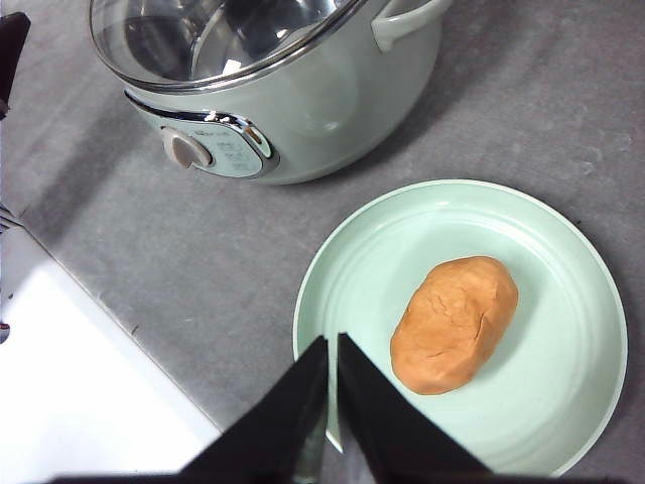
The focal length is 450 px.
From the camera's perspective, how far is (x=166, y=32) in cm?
39.0

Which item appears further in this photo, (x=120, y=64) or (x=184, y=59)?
(x=184, y=59)

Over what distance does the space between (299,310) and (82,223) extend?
273mm

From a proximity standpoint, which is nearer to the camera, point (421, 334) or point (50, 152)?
point (421, 334)

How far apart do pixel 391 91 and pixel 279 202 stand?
0.134 m

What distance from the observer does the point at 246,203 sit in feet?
1.317

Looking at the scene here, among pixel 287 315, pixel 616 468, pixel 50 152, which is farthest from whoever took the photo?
pixel 50 152

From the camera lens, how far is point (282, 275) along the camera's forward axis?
36.4 cm

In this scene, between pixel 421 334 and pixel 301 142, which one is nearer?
pixel 421 334

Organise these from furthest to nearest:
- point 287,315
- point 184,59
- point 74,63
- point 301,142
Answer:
1. point 74,63
2. point 184,59
3. point 287,315
4. point 301,142

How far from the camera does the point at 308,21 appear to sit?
1.392 feet

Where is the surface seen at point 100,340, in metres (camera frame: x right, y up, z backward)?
(-0.200, -0.086, -0.396)

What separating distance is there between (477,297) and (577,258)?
3.13 inches

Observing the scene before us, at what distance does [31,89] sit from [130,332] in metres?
0.385

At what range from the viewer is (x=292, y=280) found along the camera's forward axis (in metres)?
0.359

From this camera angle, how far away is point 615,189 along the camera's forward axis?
1.007 ft

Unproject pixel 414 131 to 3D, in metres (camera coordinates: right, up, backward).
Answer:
(0.068, 0.089, -0.374)

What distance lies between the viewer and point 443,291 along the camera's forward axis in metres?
0.256

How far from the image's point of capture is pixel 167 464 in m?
0.335

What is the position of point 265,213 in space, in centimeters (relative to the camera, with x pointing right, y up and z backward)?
(-5.6, 2.4, -39.1)

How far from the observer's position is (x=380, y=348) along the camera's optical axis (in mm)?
313

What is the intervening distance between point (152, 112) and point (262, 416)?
0.924 ft
